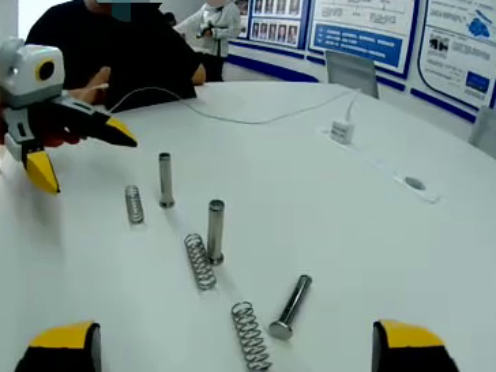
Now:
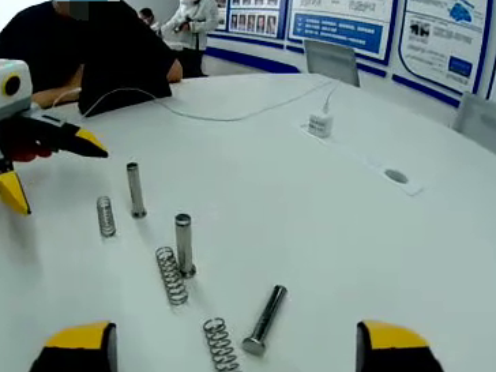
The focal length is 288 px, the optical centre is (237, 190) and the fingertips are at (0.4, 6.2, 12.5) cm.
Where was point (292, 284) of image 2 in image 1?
[315, 275]
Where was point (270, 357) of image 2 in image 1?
[294, 343]
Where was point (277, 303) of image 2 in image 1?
[302, 291]
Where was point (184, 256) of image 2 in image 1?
[213, 244]
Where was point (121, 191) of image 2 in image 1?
[150, 182]
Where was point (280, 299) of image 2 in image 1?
[305, 287]
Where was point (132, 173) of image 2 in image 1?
[164, 163]
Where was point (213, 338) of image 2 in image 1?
[240, 322]
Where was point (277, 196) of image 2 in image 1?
[300, 195]
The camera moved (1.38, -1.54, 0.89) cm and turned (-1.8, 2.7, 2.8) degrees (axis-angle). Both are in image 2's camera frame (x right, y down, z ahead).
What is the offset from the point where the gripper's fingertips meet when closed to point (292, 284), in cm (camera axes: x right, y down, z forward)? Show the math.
Same point in image 1: (315, 275)
Lens distortion: small
Corrected for the turn = (315, 275) rotated by (1.8, -2.7, -2.8) degrees = (304, 261)
Parallax in y = 261 − 284 = -23 px
Pixels from centre = 261 − 190 = 71 px
Depth = (focal length × move down − pixels from centre × move ahead) ÷ parallax = (288 × (-1.54) − 71 × 0.89) ÷ (-23) = (-443.52 − 63.19) ÷ (-23) = -506.71 ÷ (-23) = 22.0 cm
Right of the camera ≈ 4.4 cm
Down from the camera ≈ 7.5 cm
From the fingertips = (right, down, depth) − fingertips = (4.4, 7.5, 22.0) − (0.4, 6.2, 12.5) = (4.0, 1.3, 9.5) cm
Between the fingers? no
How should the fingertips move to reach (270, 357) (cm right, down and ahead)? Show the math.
Same point in image 1: (294, 343)
Lens distortion: too large to triangulate
Depth by eye ≈ 17.2 cm
Right of the camera ≈ 2.3 cm
Down from the camera ≈ 11.4 cm
From the fingertips = (right, down, depth) − fingertips = (2.3, 11.4, 17.2) − (0.4, 6.2, 12.5) = (1.9, 5.2, 4.7) cm
Between the fingers? no
